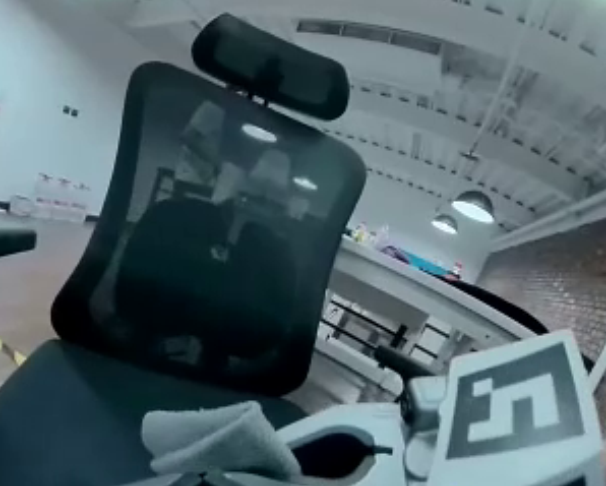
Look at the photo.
Query: What depth does the camera see the point at (145, 167) at? No need to be exact. Don't use digits.
Result: Forty-nine centimetres
Query: Does this frame include the cloth?
Result: Yep
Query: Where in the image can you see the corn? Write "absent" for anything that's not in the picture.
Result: absent
Query: How far does the point at (175, 139) lie from the point of view of this shot? No need to be exact. Don't use digits.
Result: Fifty-four centimetres
